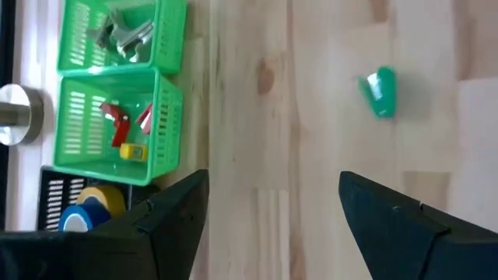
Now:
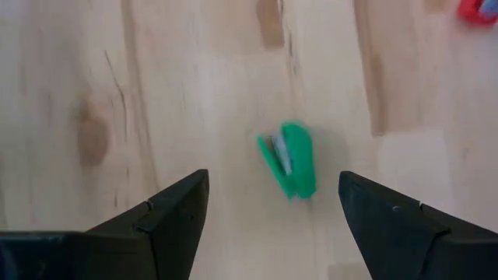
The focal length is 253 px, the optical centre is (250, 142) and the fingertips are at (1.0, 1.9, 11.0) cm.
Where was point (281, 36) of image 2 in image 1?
[386, 13]
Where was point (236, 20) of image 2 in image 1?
[356, 6]
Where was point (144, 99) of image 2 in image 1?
[294, 58]
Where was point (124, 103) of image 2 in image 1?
[283, 60]
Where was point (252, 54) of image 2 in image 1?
[364, 26]
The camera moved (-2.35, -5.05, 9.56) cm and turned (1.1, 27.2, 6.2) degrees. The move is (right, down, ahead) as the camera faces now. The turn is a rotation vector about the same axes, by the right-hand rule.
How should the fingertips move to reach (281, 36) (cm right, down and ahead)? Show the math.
Same point in image 1: (386, 13)
Lens distortion: small, but the point shifts too little to triangulate reliably
Depth by eye ≈ 14.5 cm
Right of the camera = (x − centre x) × depth / focal length = (281 − 250) × 14.5 / 253 = 1.8 cm
Down from the camera = (y − centre y) × depth / focal length = (36 − 142) × 14.5 / 253 = -6.1 cm
Offset = (right, down, depth) − fingertips = (1.8, -6.1, 14.5) − (1.0, 1.9, 11.0) = (0.8, -8.0, 3.5) cm
Is that point where the fingertips would close? no
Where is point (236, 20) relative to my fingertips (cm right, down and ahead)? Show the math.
Same point in image 1: (356, 6)
Lens distortion: small, but the point shifts too little to triangulate reliably
Depth by eye ≈ 14.3 cm
Right of the camera = (x − centre x) × depth / focal length = (236 − 250) × 14.3 / 253 = -0.8 cm
Down from the camera = (y − centre y) × depth / focal length = (20 − 142) × 14.3 / 253 = -6.9 cm
Offset = (right, down, depth) − fingertips = (-0.8, -6.9, 14.3) − (1.0, 1.9, 11.0) = (-1.8, -8.8, 3.3) cm
Is that point where the fingertips would close? no
